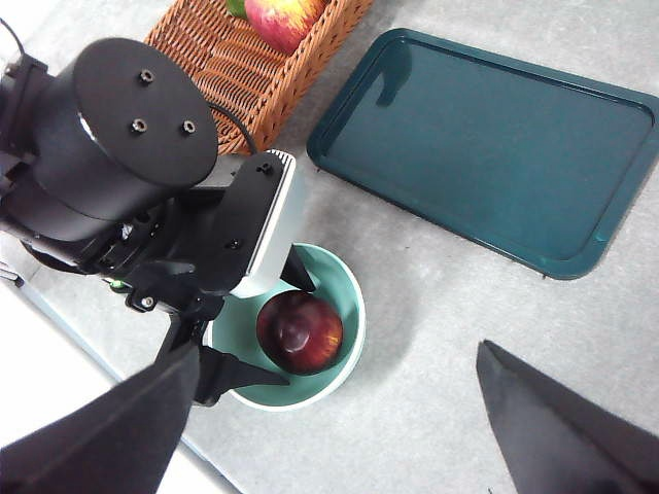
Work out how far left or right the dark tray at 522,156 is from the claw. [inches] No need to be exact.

right 6 in

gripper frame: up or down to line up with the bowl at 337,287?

down

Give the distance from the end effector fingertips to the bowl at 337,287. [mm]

~239 mm

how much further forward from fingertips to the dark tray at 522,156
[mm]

~270 mm

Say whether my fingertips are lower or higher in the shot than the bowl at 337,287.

lower

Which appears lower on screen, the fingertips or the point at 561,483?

the point at 561,483

